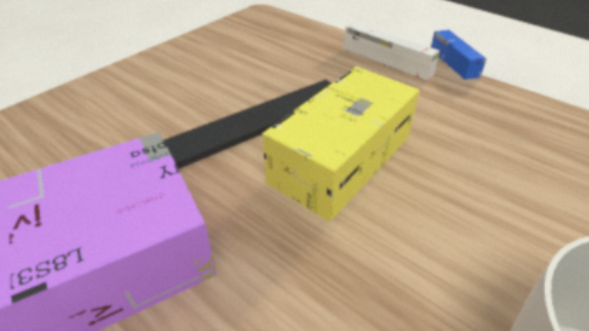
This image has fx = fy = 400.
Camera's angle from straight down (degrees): 47 degrees
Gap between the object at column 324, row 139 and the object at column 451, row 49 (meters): 0.11 m
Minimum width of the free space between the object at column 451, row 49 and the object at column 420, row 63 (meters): 0.02 m
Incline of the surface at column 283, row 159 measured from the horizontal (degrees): 90 degrees
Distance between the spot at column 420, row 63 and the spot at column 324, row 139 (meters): 0.17 m
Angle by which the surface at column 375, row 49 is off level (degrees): 90 degrees
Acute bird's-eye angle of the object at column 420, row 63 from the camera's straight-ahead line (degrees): 49 degrees
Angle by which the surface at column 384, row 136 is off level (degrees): 89 degrees
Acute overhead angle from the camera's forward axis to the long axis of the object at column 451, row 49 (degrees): 15 degrees
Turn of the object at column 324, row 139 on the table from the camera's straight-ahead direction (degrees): 39 degrees
